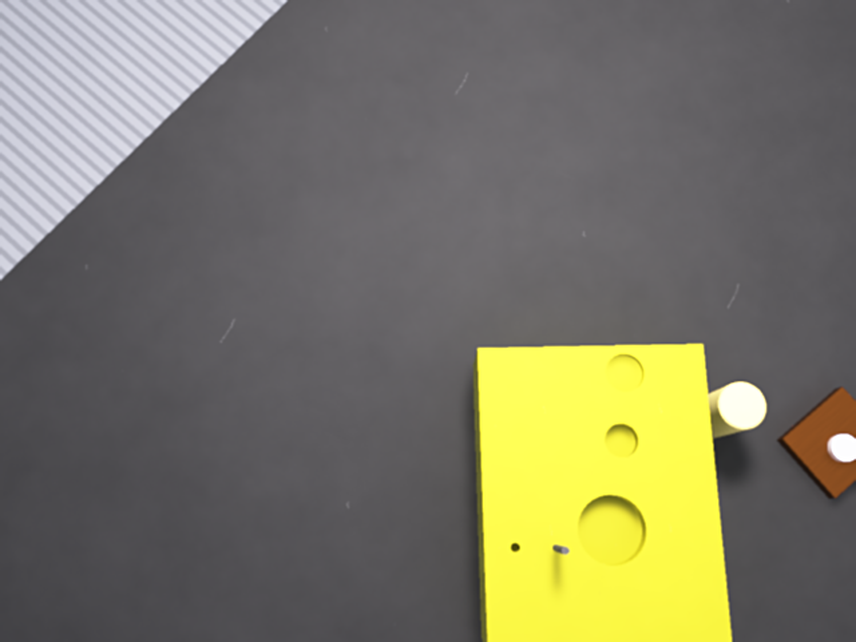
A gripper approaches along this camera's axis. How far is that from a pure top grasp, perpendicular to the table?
13 degrees
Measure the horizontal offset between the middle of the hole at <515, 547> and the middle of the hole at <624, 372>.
14.1 centimeters
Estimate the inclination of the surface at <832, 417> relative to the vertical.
90 degrees
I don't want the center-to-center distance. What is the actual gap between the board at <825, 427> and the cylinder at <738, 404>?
3.6 centimeters
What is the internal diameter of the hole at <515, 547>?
0.7 centimeters
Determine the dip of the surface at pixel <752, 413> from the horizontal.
0 degrees
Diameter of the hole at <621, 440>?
2.3 centimeters
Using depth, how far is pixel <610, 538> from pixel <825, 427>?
19.5 centimeters
